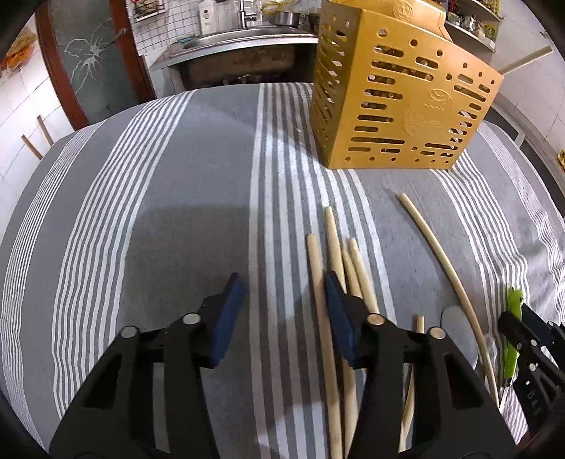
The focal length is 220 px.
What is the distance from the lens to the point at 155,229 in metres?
0.139

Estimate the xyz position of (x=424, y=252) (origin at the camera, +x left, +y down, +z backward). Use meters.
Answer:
(-0.101, 0.019, -0.131)

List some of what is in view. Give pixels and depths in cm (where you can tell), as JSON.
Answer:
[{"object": "yellow perforated utensil holder", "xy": [399, 102], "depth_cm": 11.7}, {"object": "sink counter", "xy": [240, 38]}, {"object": "single long chopstick", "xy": [445, 261], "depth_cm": 12.2}]

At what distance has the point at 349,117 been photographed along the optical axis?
0.131 m

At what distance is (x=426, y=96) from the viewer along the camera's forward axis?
109 millimetres

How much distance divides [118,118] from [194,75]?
0.572m

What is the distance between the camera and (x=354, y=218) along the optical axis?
0.480 feet

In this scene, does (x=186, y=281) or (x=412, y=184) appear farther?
(x=412, y=184)

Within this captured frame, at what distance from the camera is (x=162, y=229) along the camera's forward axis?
139mm

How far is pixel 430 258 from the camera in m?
0.128

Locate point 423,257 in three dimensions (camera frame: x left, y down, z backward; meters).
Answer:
(-0.099, 0.022, -0.128)

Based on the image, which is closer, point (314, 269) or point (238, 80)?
point (314, 269)

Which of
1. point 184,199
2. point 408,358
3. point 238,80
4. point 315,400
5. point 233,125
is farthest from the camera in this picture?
point 238,80

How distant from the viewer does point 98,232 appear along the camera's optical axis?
136 millimetres

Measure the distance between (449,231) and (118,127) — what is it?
40.1 cm

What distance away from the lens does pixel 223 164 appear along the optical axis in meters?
0.171

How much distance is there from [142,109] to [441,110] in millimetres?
355

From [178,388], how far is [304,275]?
0.312ft
